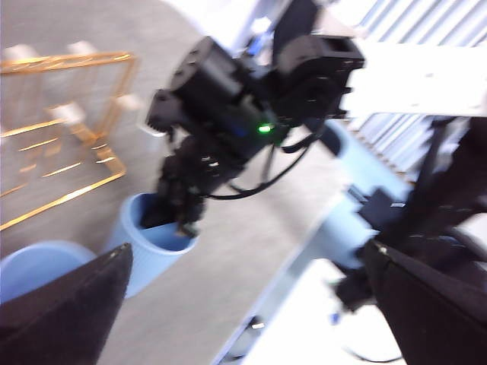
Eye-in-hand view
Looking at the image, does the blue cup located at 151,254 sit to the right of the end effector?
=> No
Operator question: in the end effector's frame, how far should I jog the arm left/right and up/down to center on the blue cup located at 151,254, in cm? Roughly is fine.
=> left by 10 and down by 12
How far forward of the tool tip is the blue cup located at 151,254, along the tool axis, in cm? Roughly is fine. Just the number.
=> 19
